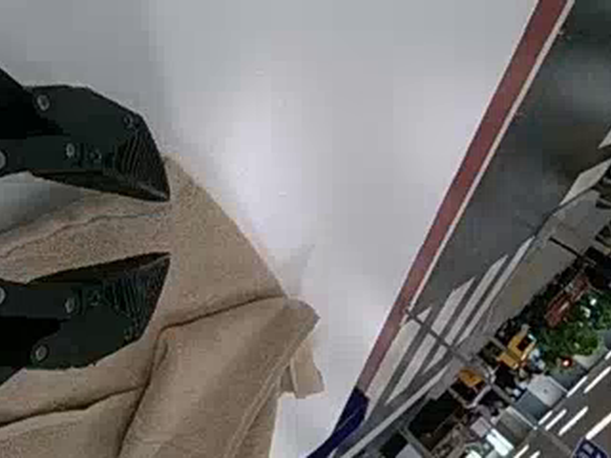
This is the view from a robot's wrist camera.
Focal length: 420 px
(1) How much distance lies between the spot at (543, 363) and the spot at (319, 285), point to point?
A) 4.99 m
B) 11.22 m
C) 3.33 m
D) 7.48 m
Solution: B
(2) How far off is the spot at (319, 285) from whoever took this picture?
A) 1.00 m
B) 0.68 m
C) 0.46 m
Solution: C
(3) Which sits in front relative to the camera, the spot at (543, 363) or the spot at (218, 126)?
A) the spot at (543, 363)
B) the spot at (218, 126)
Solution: B
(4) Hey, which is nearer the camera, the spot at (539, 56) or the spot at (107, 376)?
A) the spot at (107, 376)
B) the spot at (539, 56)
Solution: A
